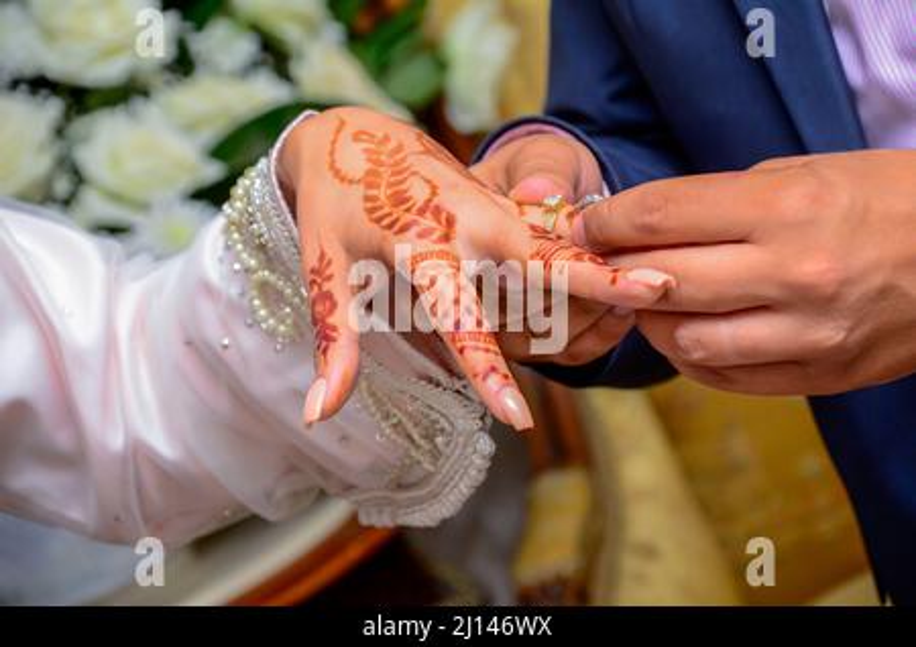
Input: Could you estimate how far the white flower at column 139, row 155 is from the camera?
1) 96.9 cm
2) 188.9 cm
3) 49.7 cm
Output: 1)
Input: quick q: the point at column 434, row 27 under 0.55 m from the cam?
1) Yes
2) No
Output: 2)
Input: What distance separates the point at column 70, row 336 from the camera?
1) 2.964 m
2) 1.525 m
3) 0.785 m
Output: 3)
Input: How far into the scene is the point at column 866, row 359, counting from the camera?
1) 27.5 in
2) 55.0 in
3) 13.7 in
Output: 1)
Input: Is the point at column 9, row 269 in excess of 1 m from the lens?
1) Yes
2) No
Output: 2)
